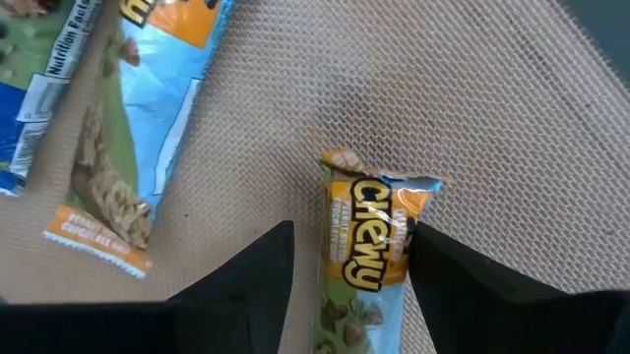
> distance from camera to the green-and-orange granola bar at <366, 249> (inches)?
3.7 in
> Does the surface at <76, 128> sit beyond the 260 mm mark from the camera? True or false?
false
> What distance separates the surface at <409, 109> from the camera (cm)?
10.4 cm
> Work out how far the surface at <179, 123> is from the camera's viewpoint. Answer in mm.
109 mm
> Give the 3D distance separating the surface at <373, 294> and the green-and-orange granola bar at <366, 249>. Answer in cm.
1.4 cm
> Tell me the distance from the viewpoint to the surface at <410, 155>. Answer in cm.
10.7 cm
